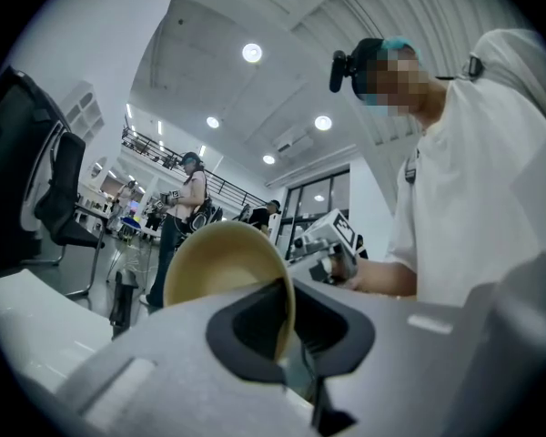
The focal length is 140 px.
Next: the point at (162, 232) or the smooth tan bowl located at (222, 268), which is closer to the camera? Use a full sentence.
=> Of the point at (162, 232) and the smooth tan bowl located at (222, 268), the lower depth value goes to the smooth tan bowl located at (222, 268).
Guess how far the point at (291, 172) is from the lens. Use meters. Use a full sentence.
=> In camera coordinates, the point at (291, 172) has a depth of 5.915 meters.
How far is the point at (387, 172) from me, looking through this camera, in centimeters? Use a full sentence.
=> The point at (387, 172) has a depth from the camera of 178.5 centimeters.
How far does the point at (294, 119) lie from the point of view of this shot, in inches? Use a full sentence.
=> Relative to the camera, the point at (294, 119) sits at a depth of 173.8 inches.
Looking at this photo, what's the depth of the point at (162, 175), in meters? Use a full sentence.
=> The point at (162, 175) has a depth from the camera of 4.395 meters.
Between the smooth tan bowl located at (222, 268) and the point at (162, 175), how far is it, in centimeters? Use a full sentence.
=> The direct distance between the point at (162, 175) and the smooth tan bowl located at (222, 268) works out to 622.4 centimeters.
